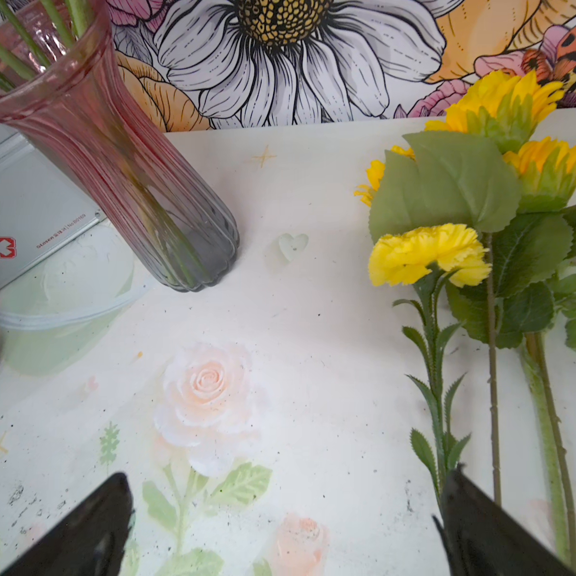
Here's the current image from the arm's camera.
Prompt: How deep is the thin green stem located at (38, 53) relative to the fingertips, in the gripper's pointing direction? I need it in centimeters. Round it.
Response: About 19 cm, forward only.

Prompt: The pink ribbed vase located at (77, 113): nearer than 10 cm to the end effector's fingertips? Reply YES or NO.
Response: NO

Prompt: My fingers vs the thin green stem located at (38, 53): how far apart, left to right? I need it in centimeters. Round it.
Response: Maybe 16 cm left.

Prompt: What lateral offset separates the big leaf located at (531, 245) from the gripper's fingertips? I need it in centimeters. Round it.
Response: Around 17 cm right.

Prompt: Report the depth value at the big leaf located at (531, 245). I need it in centimeters. Round it.
Response: About 22 cm.

